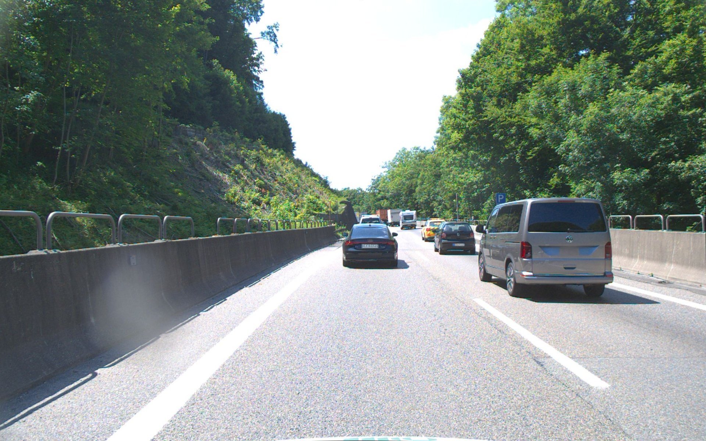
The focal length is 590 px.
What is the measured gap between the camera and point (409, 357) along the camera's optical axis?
6.73 m

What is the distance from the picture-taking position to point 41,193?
118 feet

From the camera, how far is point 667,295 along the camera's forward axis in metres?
12.2

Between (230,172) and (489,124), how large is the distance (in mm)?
27219

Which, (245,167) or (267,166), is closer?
(245,167)

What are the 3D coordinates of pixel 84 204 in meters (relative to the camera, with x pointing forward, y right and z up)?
(37.26, -17.26, 0.77)

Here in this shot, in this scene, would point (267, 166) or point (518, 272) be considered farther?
point (267, 166)

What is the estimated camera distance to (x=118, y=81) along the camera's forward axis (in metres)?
41.8

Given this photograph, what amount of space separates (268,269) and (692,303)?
11792 millimetres

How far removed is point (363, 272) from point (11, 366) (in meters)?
13.5

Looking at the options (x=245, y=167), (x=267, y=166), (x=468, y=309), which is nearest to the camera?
(x=468, y=309)

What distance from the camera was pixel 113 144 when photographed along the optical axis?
44.8m

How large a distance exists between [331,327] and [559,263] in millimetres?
4806

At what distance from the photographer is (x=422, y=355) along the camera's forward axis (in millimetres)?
6911

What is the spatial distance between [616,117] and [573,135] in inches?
114

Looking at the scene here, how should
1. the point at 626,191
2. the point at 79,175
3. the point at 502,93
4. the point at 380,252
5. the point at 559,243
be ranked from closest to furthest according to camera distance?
the point at 559,243 → the point at 380,252 → the point at 626,191 → the point at 79,175 → the point at 502,93

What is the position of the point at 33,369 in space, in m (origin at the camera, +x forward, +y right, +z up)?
(5.39, -2.95, -1.32)

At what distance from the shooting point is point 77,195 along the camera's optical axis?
37.9m

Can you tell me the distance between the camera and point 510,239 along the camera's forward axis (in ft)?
40.4

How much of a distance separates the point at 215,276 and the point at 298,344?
5.75 m

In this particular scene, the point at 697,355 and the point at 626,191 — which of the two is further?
the point at 626,191

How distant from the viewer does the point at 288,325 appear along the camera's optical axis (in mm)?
8724

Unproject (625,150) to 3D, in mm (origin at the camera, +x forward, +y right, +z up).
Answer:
(31850, 14292, 3373)
